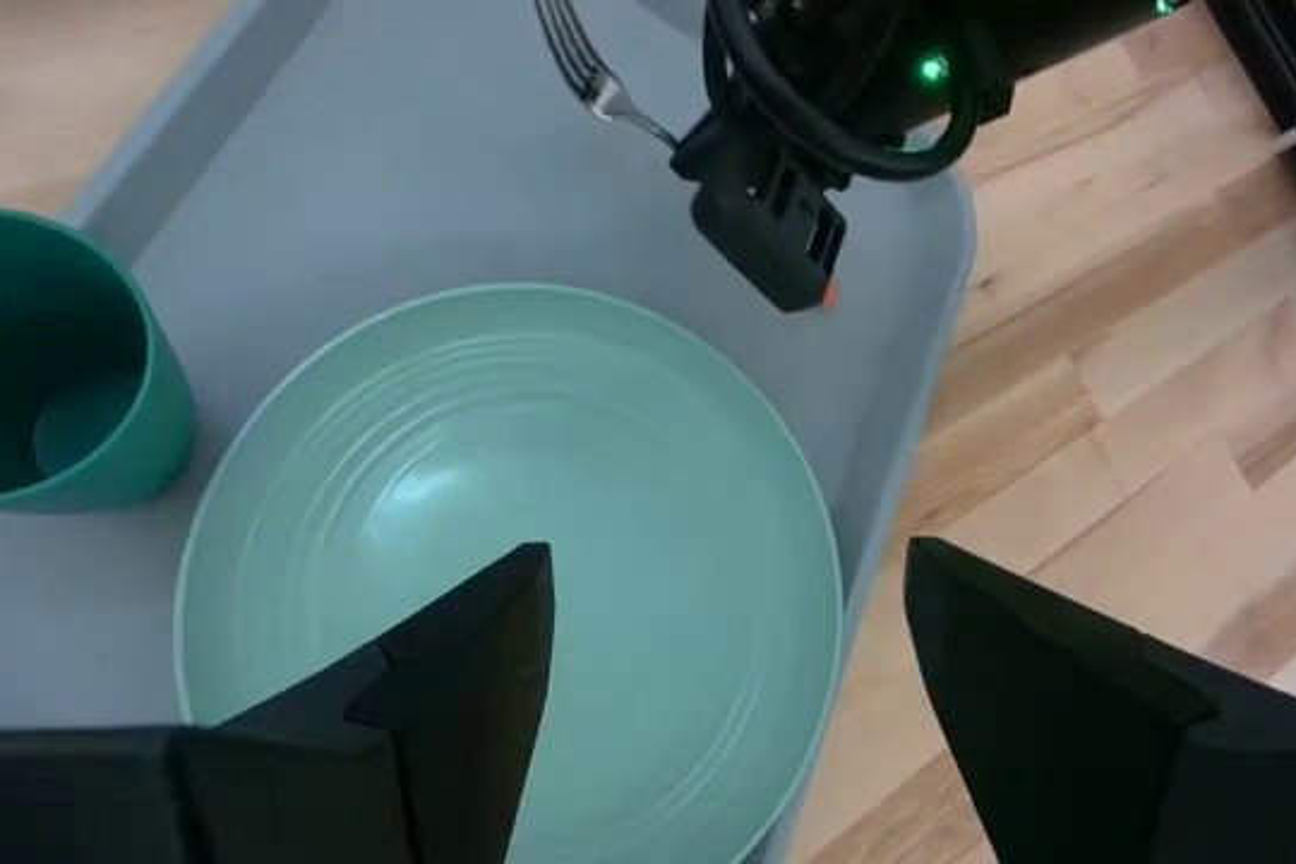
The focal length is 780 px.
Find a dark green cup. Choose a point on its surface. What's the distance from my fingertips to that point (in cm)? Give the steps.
Where the fingertips would meet: pixel (729, 576), depth ≈ 11.0 cm
Dark green cup: pixel (34, 382), depth ≈ 27.3 cm
Ahead = object depth − fingertip depth = 27.3 − 11.0 = 16.3 cm
Right of the fingertips ≈ -23.1 cm
Down from the fingertips ≈ -3.9 cm
Total distance = √(ahead² + right² + down²) = √(16.3² + (-23.1)² + (-3.9)²) = 28.5 cm
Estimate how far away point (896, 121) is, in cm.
26.5
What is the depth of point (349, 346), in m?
0.296
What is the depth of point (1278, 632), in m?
0.460
